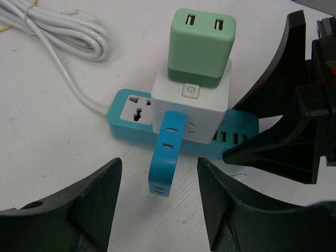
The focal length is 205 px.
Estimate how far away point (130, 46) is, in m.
0.275
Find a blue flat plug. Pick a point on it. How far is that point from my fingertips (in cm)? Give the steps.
Where the fingertips would meet: at (160, 161), depth ≈ 14.8 cm
Blue flat plug: at (167, 149), depth ≈ 14.3 cm
Forward = object depth - fingertip depth = 14.3 - 14.8 = -0.5 cm
Right of the fingertips ≈ 0.5 cm
Down from the fingertips ≈ -0.9 cm
Total distance = √(forward² + right² + down²) = √((-0.5)² + 0.5² + (-0.9)²) = 1.1 cm
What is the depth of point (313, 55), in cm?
13.0
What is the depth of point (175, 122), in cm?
15.4
